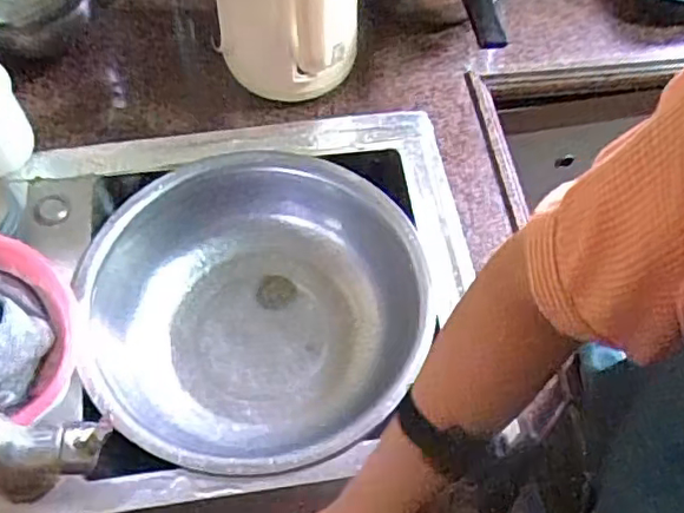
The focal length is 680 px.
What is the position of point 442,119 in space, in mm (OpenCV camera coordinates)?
(120, -162, 800)

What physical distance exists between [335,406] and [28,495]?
0.951 ft

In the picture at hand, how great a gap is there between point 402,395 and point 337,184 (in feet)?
0.858

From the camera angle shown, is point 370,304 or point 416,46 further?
point 416,46

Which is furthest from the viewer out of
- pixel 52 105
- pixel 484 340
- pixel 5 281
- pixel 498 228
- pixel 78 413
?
pixel 52 105

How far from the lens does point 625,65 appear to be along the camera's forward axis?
0.859 meters

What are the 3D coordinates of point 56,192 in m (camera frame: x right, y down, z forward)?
(-0.294, -0.066, 0.708)

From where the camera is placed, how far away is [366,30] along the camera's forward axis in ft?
2.753

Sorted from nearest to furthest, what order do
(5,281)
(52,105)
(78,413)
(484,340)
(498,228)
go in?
(484,340) < (78,413) < (5,281) < (498,228) < (52,105)

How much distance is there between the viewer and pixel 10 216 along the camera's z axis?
681 millimetres

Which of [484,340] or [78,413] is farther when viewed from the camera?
[78,413]

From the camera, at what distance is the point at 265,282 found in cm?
78.5

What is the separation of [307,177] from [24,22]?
1.286ft

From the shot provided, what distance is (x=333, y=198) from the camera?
2.503 ft

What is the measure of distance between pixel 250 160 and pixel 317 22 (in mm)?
195

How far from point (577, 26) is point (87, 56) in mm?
628

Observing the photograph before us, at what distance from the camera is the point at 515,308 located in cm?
42.4

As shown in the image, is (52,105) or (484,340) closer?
(484,340)

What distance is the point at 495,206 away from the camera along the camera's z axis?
73.0 centimetres

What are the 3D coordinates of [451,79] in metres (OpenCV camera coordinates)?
(0.135, -0.219, 0.835)

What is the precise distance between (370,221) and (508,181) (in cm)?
16.0

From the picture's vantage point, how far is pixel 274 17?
2.314 ft

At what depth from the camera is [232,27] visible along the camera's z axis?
0.730 m
